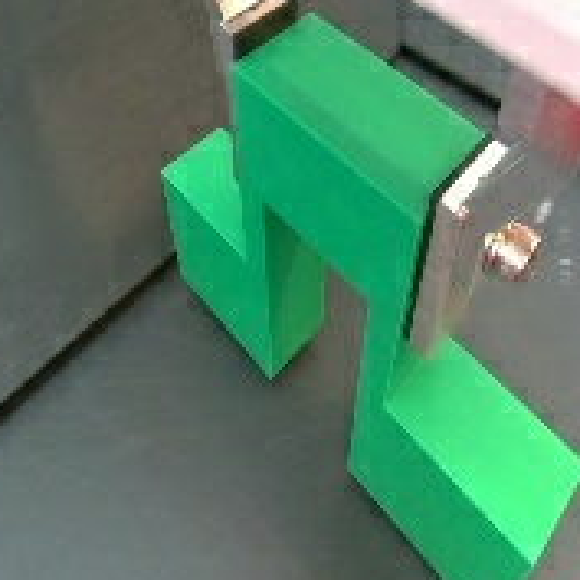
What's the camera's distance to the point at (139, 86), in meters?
Somewhere near 0.236 m.
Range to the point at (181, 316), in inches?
Depth: 9.2 in.
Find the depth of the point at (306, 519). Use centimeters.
Its depth is about 18.2 cm.
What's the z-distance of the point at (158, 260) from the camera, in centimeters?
That's 23.7 cm.
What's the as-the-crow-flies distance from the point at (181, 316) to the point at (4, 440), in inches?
The distance is about 3.1 in.
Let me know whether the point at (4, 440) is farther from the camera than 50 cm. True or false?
False
